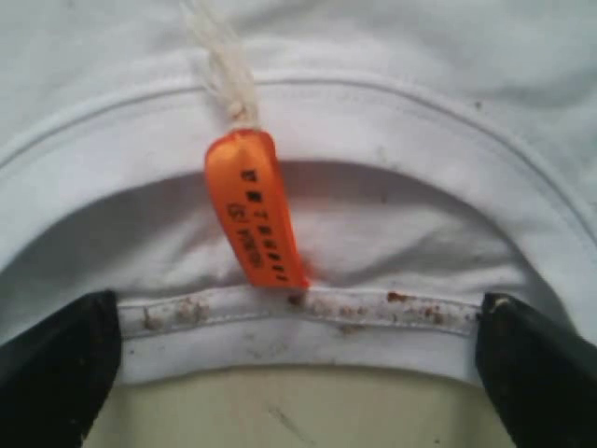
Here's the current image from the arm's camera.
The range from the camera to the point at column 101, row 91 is 10.3 centimeters.
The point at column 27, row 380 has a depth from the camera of 8.2 centimeters.
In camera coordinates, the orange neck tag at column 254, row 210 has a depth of 9.5 centimeters.
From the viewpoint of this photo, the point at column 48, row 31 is 10.1 centimeters away.
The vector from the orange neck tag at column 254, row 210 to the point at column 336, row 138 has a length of 2.6 centimeters.
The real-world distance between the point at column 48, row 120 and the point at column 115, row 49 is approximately 2.2 centimeters.
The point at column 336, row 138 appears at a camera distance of 10.4 centimeters.
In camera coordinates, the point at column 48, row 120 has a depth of 10.3 centimeters.
